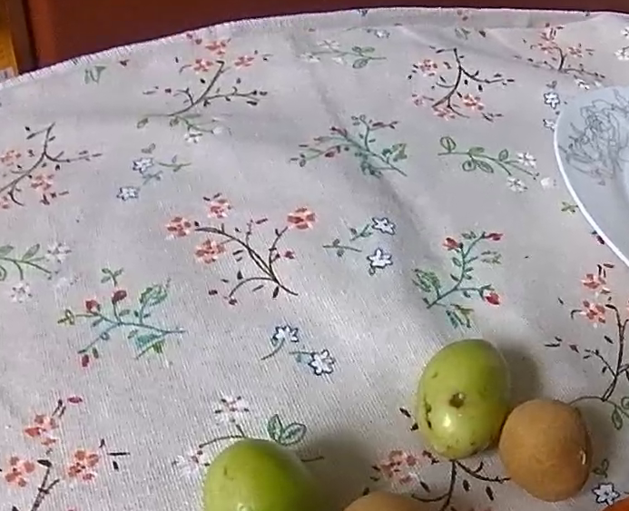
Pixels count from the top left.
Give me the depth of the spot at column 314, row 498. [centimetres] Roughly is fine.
16 cm
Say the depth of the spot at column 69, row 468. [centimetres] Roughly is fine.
18 cm
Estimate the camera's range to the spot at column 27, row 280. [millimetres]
234 mm
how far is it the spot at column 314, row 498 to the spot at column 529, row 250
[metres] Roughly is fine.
0.14 m
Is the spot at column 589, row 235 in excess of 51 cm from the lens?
nope
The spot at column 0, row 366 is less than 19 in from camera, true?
yep
